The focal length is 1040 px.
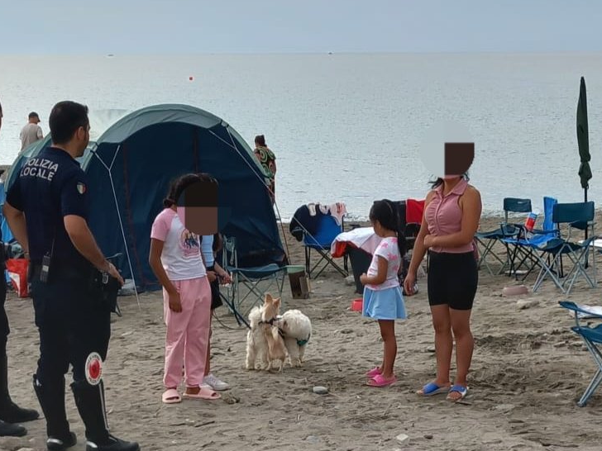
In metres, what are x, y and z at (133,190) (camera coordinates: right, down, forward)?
(-1.77, -0.37, 11.07)

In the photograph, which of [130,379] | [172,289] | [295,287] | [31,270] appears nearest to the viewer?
[31,270]

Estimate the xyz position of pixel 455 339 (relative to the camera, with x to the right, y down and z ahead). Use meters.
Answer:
(0.99, 0.73, 6.66)

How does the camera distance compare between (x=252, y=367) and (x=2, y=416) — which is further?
(x=252, y=367)

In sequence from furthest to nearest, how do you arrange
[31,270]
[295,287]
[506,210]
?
[506,210]
[295,287]
[31,270]

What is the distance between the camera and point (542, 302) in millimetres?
9805

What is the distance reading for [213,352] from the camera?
326 inches

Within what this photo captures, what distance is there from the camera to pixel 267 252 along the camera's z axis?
11.7 meters

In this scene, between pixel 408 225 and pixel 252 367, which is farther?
pixel 408 225

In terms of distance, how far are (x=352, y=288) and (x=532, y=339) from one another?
10.2 ft

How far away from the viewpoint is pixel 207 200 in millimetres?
6307

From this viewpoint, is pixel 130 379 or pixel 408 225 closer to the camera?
pixel 130 379

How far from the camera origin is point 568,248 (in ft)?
34.8

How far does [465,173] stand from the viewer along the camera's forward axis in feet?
20.8

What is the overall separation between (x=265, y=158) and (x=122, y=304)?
4.72 metres

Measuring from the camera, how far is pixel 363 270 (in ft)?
35.0

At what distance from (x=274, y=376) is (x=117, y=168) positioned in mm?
4262

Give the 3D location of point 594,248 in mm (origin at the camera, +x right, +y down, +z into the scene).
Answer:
(3022, 234, 10615)

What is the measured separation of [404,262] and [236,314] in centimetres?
246

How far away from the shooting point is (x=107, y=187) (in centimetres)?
1092

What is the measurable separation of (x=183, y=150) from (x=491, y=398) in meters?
5.55

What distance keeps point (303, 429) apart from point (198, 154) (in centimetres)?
570

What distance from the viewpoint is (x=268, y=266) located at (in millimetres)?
10108
